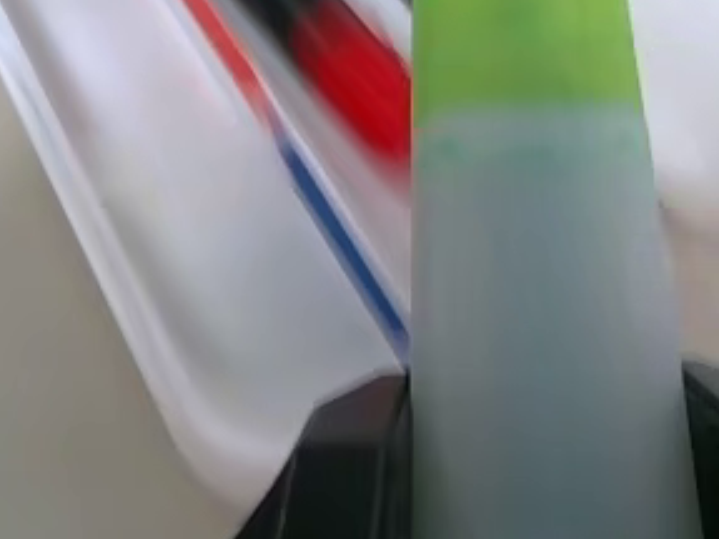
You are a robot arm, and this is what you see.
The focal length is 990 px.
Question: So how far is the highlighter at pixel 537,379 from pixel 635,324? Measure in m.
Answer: Straight line: 0.010 m.

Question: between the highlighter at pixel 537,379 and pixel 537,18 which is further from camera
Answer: I think pixel 537,18.

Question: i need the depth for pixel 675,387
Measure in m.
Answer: Looks like 0.084 m.

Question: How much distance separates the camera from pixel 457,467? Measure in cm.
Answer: Its depth is about 8.3 cm.

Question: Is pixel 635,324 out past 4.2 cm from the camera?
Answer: yes

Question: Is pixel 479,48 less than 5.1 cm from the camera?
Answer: no

